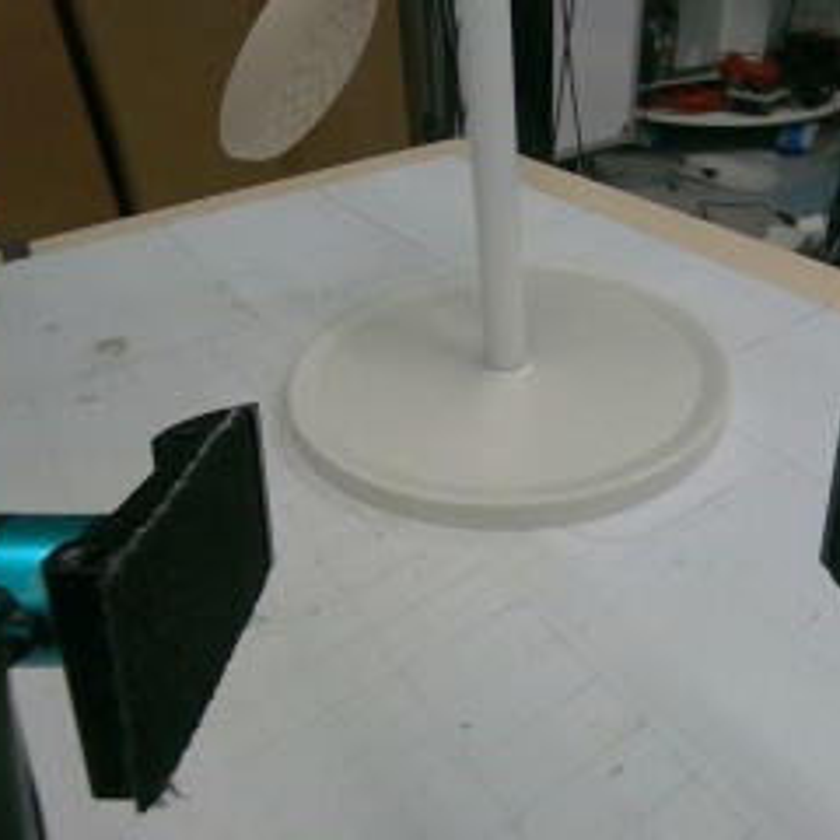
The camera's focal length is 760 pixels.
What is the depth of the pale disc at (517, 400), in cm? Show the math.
Actual size ≈ 19.4 cm
Opposite edges: (288, 400), (726, 400)
Size in pixels = 726 - 288 = 438 px
Distance from the camera = focal length × actual size / size in pixels = 760 × 19.4 / 438 = 33.7 cm
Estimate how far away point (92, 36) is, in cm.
163.9
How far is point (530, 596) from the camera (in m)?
0.260
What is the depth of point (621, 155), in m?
3.110
